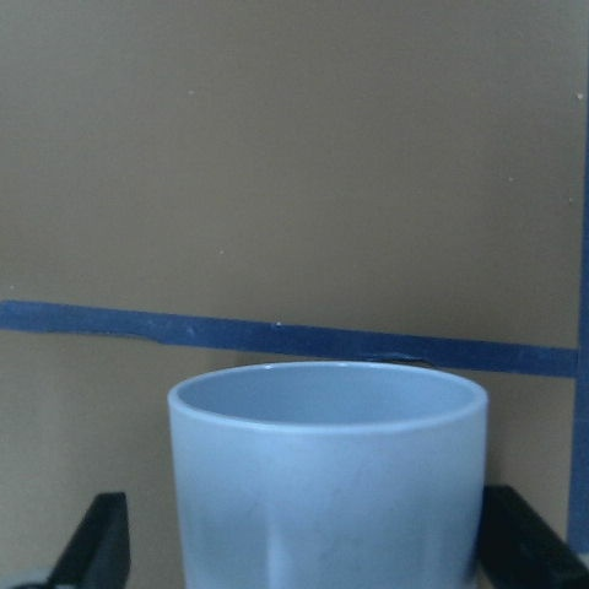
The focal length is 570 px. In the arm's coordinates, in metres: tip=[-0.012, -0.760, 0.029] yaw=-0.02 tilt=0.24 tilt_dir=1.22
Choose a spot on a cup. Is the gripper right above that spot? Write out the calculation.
Cup: at (330, 475)
Where the gripper would land: (300, 501)
Error right in the image: about 0.001 m
Error up in the image: about 0.016 m
Image right, in the arm's axes = (cos(yaw), sin(yaw)) = (cos(-0.02), sin(-0.02)) = (1.000, -0.020)
Image up, in the arm's axes = (-sin(yaw), cos(yaw)) = (0.020, 1.000)
Move = error right * image right + error up * image up = 0.001 * (1.000, -0.020) + 0.016 * (0.020, 1.000) = (0.001, 0.016) m
New position = tip + move = (-0.012, -0.760) + (0.001, 0.016) = (-0.011, -0.744) m
Distance to move = sqrt(0.001^2 + 0.016^2) = 0.016 m
Lined up (within 0.02 m)? 0.016 < 0.02, so yes
